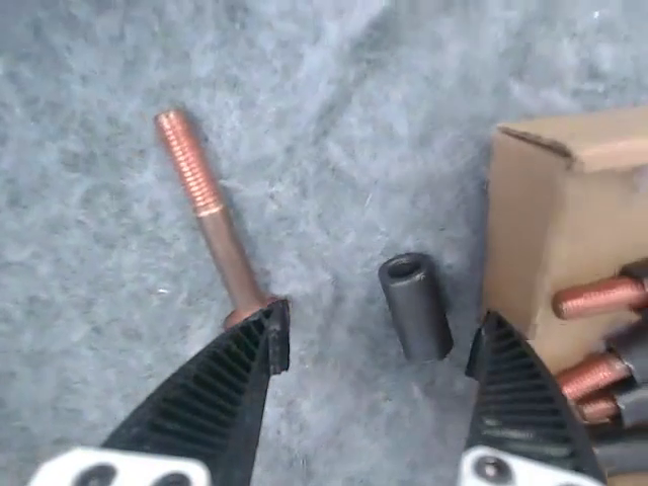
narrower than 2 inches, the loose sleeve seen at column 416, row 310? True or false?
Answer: True
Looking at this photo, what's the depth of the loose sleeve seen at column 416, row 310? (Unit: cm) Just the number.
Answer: 15.3
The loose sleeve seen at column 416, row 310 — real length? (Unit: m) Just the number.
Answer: 0.038
